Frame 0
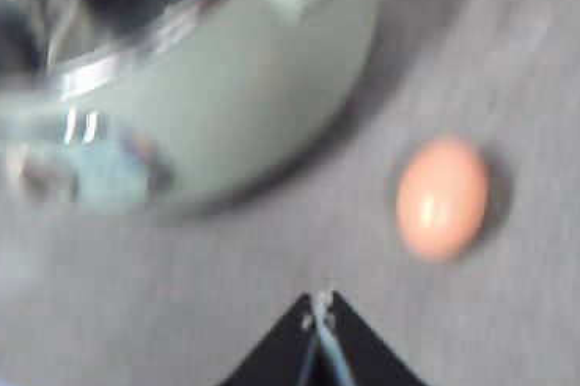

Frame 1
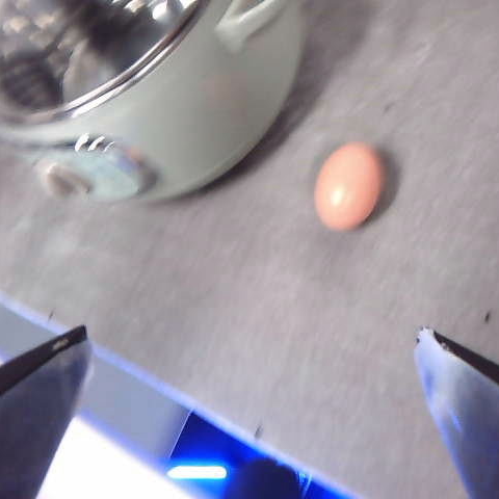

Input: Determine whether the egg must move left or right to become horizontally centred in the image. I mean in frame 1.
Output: left
